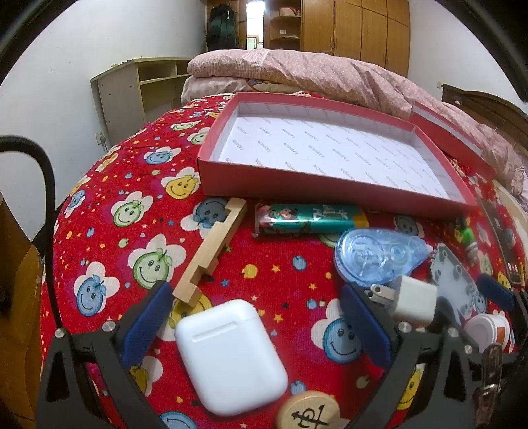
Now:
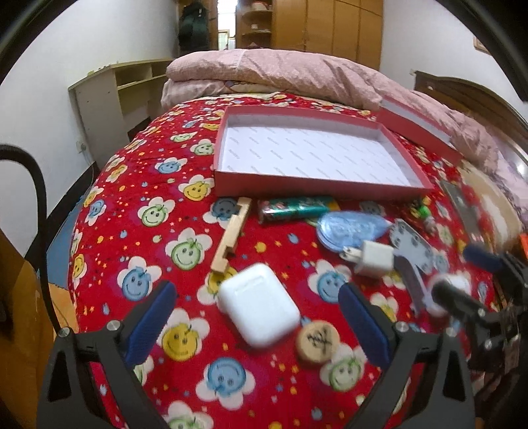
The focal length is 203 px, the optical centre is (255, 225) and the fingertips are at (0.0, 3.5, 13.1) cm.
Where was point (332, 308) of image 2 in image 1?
[339, 371]
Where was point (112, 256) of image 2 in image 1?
[74, 257]
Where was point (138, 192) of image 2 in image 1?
[119, 184]
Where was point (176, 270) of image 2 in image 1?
[136, 288]
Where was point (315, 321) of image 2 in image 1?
[311, 391]
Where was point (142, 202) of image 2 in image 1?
[119, 196]
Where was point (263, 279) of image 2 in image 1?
[237, 325]
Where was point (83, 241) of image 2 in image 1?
[57, 235]
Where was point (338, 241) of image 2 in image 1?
[362, 273]
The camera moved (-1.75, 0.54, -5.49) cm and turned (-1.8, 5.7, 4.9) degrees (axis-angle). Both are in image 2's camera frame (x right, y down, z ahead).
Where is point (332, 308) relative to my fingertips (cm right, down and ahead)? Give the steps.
In image 1: (339, 371)
Lens distortion: too large to triangulate
Depth by eye: about 14.0 cm
Right of the camera: about 6.0 cm
Down from the camera: about 6.4 cm
From the fingertips = (right, down, depth) - fingertips = (6.0, 6.4, 14.0) - (0.0, 3.5, 13.1) = (6.0, 2.9, 0.9) cm
Is that point where the fingertips would close? no
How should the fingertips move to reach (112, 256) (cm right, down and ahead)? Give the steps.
In image 1: (74, 257)
Lens distortion: too large to triangulate
Depth by eye: about 15.2 cm
Right of the camera: about -13.3 cm
Down from the camera: about 2.9 cm
From the fingertips = (right, down, depth) - fingertips = (-13.3, 2.9, 15.2) - (0.0, 3.5, 13.1) = (-13.3, -0.6, 2.1) cm
Is that point where the fingertips would close? no
